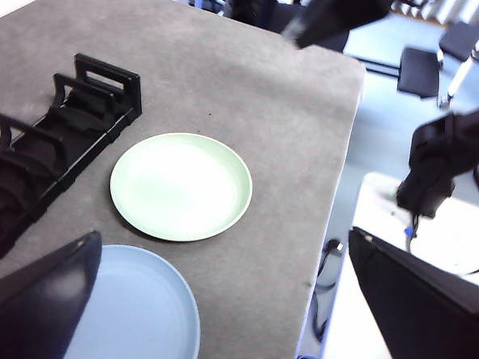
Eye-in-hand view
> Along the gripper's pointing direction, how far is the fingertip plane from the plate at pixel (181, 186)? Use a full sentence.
In the pointing direction, the distance still to close between the jaws and the plate at pixel (181, 186) is 38.5 centimetres.
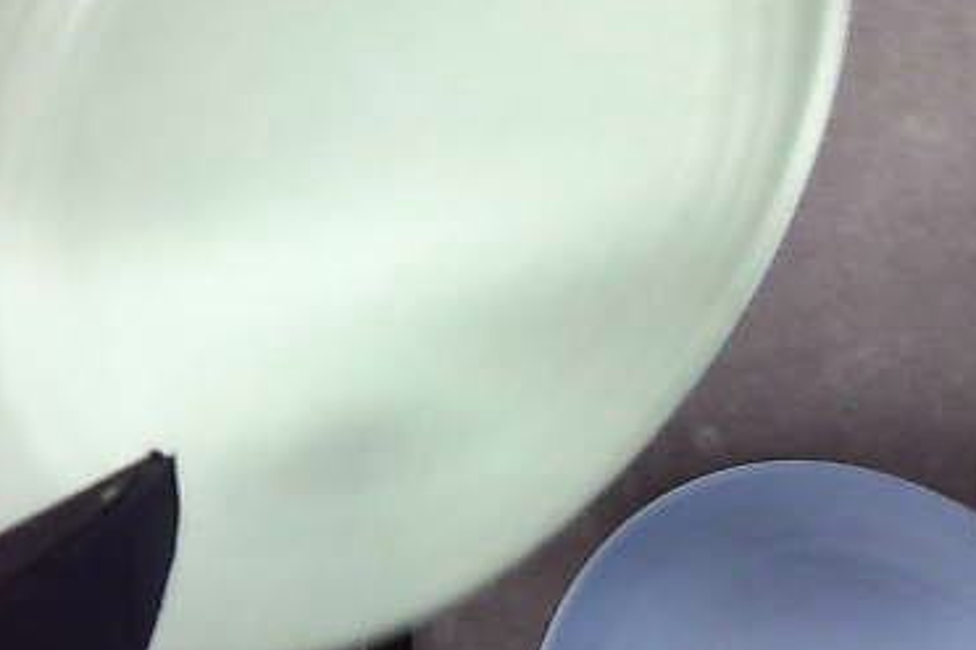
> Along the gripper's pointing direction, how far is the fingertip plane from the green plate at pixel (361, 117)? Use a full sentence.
In the pointing direction, the distance still to close between the jaws and the green plate at pixel (361, 117) is 12.4 centimetres.
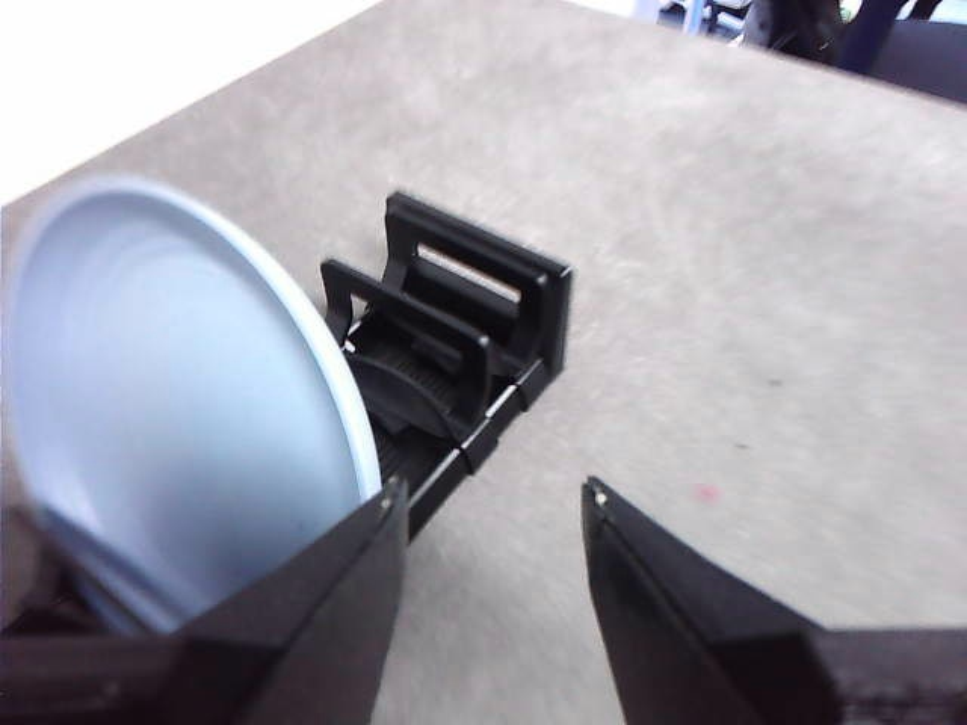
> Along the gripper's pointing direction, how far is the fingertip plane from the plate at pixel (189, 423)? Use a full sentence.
In the pointing direction, the distance still to close between the jaws and the plate at pixel (189, 423) is 11.9 centimetres.
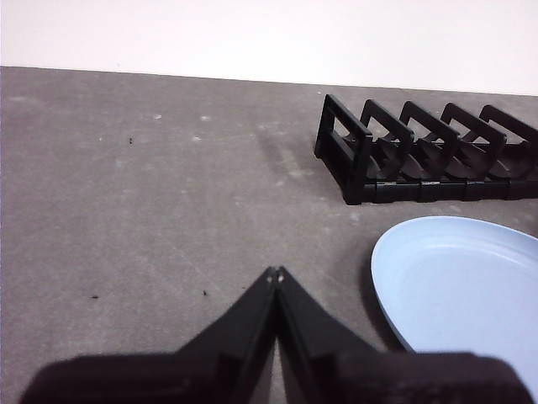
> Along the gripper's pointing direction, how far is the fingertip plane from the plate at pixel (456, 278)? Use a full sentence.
In the pointing direction, the distance still to close between the jaws and the plate at pixel (456, 278) is 15.1 centimetres.
